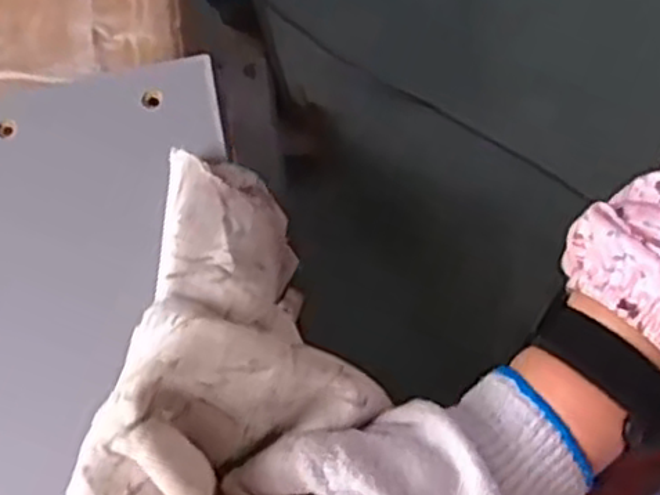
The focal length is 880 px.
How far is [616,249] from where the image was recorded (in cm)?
33.5

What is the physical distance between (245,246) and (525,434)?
0.13 metres

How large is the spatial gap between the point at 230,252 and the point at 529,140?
979 mm

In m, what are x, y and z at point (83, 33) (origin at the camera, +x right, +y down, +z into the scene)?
(-0.111, -0.097, 0.414)

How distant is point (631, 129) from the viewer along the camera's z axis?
1.25 m

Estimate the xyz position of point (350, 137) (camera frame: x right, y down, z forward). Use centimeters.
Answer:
(3.2, -15.3, 123.8)

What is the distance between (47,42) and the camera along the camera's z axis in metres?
0.41

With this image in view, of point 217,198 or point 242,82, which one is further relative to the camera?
point 242,82

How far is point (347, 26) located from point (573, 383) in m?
1.11

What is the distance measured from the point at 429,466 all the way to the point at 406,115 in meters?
1.00

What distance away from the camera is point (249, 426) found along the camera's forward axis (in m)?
0.32

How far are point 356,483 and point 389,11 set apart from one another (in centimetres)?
116.9

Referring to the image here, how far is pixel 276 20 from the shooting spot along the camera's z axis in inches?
50.36

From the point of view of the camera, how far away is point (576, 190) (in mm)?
1219

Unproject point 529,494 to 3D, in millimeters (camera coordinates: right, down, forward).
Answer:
(77, 95, 330)

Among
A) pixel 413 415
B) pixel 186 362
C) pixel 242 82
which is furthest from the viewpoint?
pixel 242 82

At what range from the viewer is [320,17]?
4.534ft

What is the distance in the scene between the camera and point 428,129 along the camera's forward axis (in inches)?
50.06

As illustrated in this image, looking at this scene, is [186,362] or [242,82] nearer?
[186,362]

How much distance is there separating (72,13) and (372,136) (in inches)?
33.48

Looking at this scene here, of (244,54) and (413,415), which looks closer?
(413,415)

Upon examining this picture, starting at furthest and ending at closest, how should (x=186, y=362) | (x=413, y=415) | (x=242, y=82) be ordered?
1. (x=242, y=82)
2. (x=413, y=415)
3. (x=186, y=362)

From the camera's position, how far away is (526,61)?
52.72 inches
